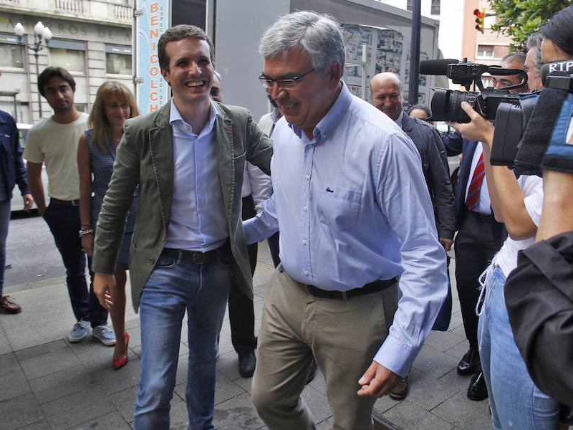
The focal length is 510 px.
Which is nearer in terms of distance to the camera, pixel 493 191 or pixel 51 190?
pixel 493 191

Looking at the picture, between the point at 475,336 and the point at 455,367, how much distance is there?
0.33 meters

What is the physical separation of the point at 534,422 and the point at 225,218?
1.51 meters

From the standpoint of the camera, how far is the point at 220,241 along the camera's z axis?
250cm

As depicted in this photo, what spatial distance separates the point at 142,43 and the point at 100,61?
21364 millimetres

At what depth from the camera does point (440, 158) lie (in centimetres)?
361

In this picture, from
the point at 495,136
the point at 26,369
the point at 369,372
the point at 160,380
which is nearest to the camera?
the point at 495,136

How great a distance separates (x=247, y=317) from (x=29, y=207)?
106 inches

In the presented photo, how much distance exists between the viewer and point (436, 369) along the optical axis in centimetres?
363

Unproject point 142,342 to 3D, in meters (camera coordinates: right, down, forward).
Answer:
(-0.66, 0.59, 2.35)

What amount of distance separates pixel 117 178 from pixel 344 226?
115cm

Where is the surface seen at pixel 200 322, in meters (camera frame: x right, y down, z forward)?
(-0.42, 0.53, 2.51)

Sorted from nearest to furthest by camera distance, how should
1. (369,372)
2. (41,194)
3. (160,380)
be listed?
(369,372), (160,380), (41,194)

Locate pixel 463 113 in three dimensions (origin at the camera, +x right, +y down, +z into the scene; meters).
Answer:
(0.59, -0.34, 1.74)

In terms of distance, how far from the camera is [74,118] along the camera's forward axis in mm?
3994

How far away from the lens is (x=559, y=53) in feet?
4.23

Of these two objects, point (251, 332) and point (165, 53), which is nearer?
point (165, 53)

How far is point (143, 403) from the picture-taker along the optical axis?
227 cm

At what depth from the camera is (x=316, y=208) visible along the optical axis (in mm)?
1960

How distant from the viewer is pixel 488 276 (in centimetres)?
208

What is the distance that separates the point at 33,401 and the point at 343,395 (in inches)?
84.8

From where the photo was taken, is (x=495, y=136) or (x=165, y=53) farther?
(x=165, y=53)

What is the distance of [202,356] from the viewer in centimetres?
255
